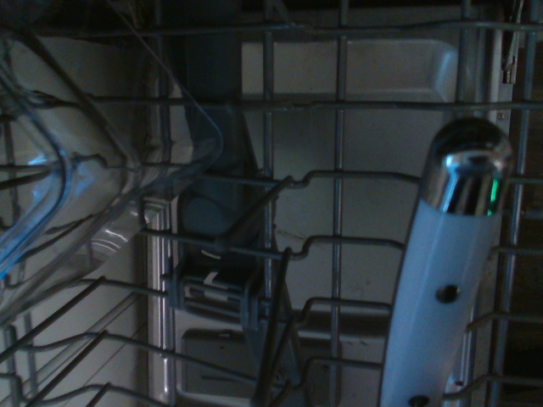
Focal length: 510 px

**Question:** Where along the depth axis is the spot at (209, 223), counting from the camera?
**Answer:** 25.3 cm

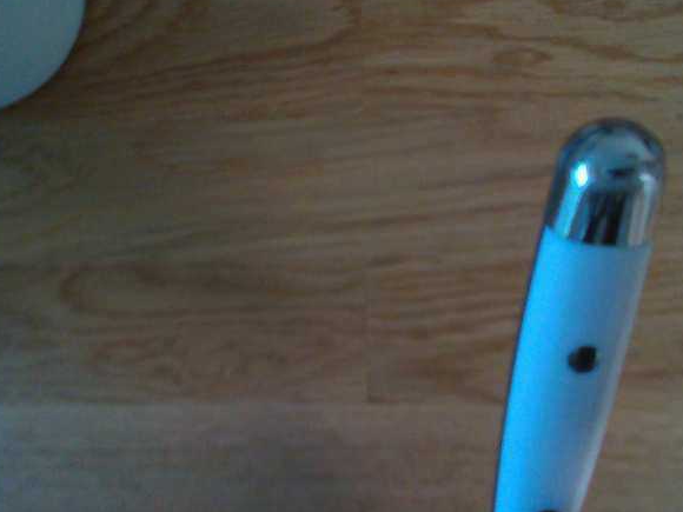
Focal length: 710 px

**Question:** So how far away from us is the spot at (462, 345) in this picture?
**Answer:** 22.2 cm

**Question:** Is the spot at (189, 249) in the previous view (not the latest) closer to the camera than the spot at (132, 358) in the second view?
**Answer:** No

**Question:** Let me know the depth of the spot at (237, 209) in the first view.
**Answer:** 25.1 cm

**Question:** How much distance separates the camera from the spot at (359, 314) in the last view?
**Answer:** 22.5 cm

